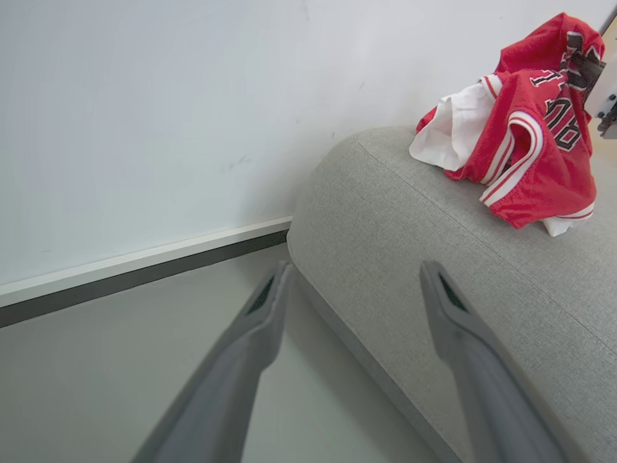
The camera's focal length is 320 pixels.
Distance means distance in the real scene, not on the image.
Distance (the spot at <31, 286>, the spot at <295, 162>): 16.4 in
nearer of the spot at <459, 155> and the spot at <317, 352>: the spot at <459, 155>
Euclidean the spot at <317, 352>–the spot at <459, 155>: 15.2 in
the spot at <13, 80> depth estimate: 11.9 in
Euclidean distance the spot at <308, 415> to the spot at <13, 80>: 19.8 in
